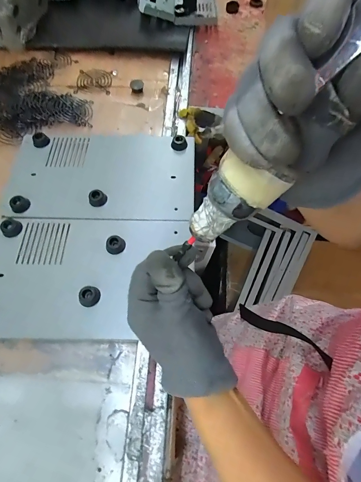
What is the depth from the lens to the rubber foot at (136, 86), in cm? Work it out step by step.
Edges: (136, 79), (136, 94)
Real size parallel to the image plane ~ 2.7 cm
Size in pixels = 94 - 79 = 15 px
Focal length ~ 280 px
Distance from the camera = focal length * real size / size in pixels = 280 * 2.7 / 15 = 50.4 cm
